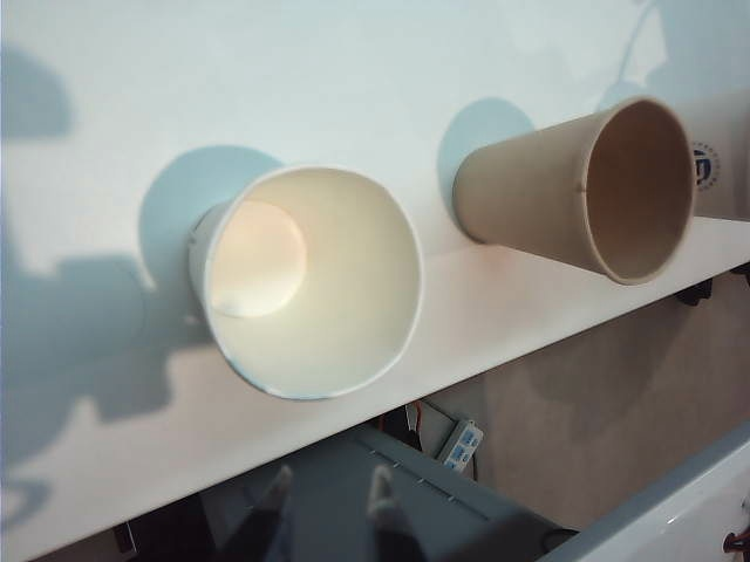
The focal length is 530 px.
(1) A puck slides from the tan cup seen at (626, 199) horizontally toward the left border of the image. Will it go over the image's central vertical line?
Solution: yes
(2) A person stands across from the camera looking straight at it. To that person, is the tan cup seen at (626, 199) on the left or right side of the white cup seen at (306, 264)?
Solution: left
